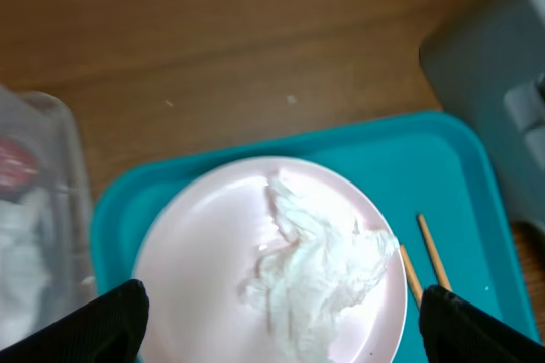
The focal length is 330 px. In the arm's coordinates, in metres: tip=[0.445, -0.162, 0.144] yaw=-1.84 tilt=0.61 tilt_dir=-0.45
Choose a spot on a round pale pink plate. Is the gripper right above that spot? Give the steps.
Round pale pink plate: at (214, 228)
Going straight down, the gripper lands at: (257, 256)
Offset right in the picture ≈ -0.031 m
Offset up in the picture ≈ 0.019 m
Picture right, in the arm's axes = (cos(yaw), sin(yaw)) = (cos(-1.84), sin(-1.84)) = (-0.266, -0.964)
Picture up, in the arm's axes = (-sin(yaw), cos(yaw)) = (0.964, -0.266)
Move = offset right · picture right + offset up · picture up = -0.031 · (-0.266, -0.964) + 0.019 · (0.964, -0.266) = (0.027, 0.025) m
Goal = tip + move = (0.445, -0.162) + (0.027, 0.025) = (0.472, -0.137) m
Distance to move = √(0.027² + 0.025²) = 0.037 m
Lined up (within 0.02 m)? 0.037 ≥ 0.02, so no
